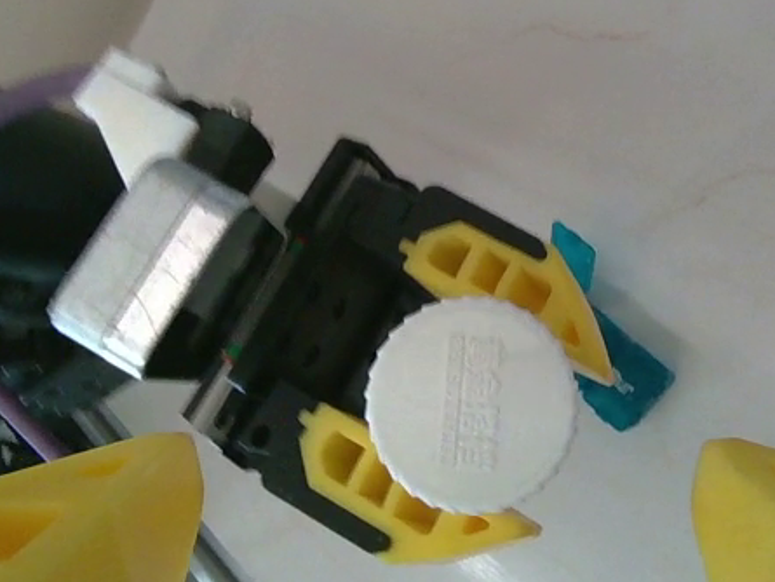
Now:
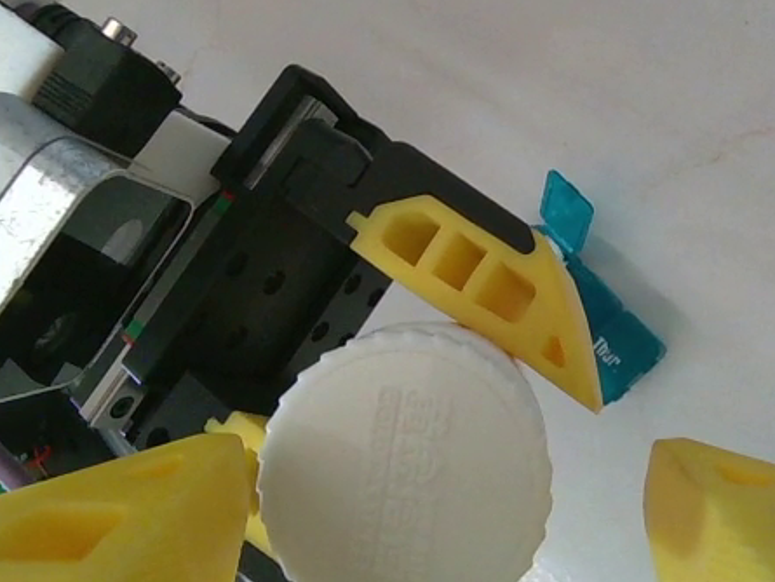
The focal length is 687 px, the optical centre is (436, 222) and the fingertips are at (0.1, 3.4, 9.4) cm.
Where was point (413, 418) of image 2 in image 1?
[475, 355]
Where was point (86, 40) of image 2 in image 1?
[218, 118]
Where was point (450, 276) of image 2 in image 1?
[483, 283]
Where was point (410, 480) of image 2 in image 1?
[476, 398]
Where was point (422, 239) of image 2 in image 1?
[458, 258]
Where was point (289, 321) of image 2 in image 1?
[350, 344]
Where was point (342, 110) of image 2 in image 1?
[382, 169]
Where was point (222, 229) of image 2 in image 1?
[297, 267]
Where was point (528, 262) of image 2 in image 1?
[543, 267]
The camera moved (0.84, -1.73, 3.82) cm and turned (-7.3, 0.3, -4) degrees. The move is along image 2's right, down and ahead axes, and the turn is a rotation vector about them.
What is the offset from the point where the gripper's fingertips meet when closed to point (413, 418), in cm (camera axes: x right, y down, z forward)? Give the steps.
Match in image 1: (475, 355)
Lens distortion: small
Corrected for the turn = (475, 355) rotated by (7.3, -0.3, 4) degrees = (465, 268)
Parallax in y = 268 − 418 = -150 px
Pixels from centre = 268 − 222 = 46 px
Depth = (focal length × move down − pixels from centre × move ahead) ÷ parallax = (687 × (-1.73) − 46 × 3.82) ÷ (-150) = (-1188.51 − 175.72) ÷ (-150) = -1364.23 ÷ (-150) = 9.1 cm
Right of the camera = (x − centre x) × depth ÷ focal length = (413 − 436) × 9.1 ÷ 687 = -0.3 cm
Down from the camera = (y − centre y) × depth ÷ focal length = (418 − 222) × 9.1 ÷ 687 = 2.6 cm
Offset = (right, down, depth) − fingertips = (-0.3, 2.6, 9.1) − (0.1, 3.4, 9.4) = (-0.4, -0.8, -0.3) cm
Between the fingers? yes
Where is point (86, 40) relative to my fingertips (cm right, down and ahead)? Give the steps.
Match in image 1: (218, 118)
Lens distortion: small
Corrected for the turn = (218, 118) rotated by (7.3, -0.3, 4) degrees = (219, 10)
Parallax in x = 219 − 86 = 133 px
Pixels from centre = 219 − 436 = -217 px
Depth = (focal length × move right − pixels from centre × move ahead) ÷ parallax = (687 × 0.84 − (-217) × 3.82) ÷ 133 = (577.08 − (-828.94)) ÷ 133 = 1406.02 ÷ 133 = 10.6 cm
Right of the camera = (x − centre x) × depth ÷ focal length = (86 − 436) × 10.6 ÷ 687 = -5.4 cm
Down from the camera = (y − centre y) × depth ÷ focal length = (40 − 222) × 10.6 ÷ 687 = -2.8 cm
Offset = (right, down, depth) − fingertips = (-5.4, -2.8, 10.6) − (0.1, 3.4, 9.4) = (-5.5, -6.2, 1.2) cm
Between the fingers? no
